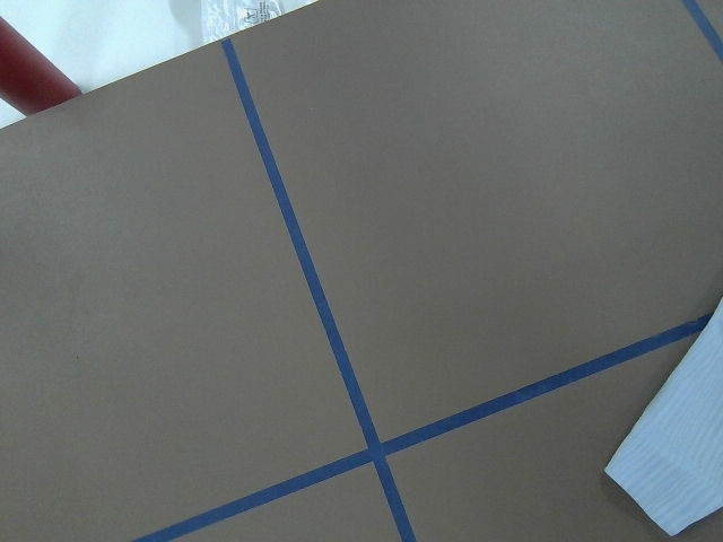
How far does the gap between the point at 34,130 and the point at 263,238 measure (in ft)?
0.822

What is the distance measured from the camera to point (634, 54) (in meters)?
0.455

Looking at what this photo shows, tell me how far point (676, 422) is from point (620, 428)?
3.8cm

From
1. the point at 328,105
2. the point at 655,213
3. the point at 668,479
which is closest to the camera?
the point at 668,479

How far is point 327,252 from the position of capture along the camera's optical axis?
442 mm

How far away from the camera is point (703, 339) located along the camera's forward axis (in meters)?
0.391

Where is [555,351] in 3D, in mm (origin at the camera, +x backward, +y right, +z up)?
(-409, 150, -60)

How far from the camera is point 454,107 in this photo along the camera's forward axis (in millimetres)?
459

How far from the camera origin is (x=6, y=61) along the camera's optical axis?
1.619ft

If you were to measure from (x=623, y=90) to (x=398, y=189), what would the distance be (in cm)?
21.0

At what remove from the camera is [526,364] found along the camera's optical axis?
40.8 centimetres

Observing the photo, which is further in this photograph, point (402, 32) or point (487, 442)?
point (402, 32)

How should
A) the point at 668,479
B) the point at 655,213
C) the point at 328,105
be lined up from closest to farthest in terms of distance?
the point at 668,479, the point at 655,213, the point at 328,105

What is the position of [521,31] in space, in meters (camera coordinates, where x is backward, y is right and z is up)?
(-0.469, 0.142, 0.218)

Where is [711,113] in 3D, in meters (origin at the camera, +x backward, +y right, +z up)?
(-0.438, 0.292, 0.135)

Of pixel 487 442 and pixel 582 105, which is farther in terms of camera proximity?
pixel 582 105

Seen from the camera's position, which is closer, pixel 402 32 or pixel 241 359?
pixel 241 359

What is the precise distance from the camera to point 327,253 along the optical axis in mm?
442

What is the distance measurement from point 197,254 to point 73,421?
169mm

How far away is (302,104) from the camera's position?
474 mm

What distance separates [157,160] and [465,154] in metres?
0.274

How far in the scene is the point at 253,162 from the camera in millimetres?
466

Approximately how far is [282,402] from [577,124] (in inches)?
13.29
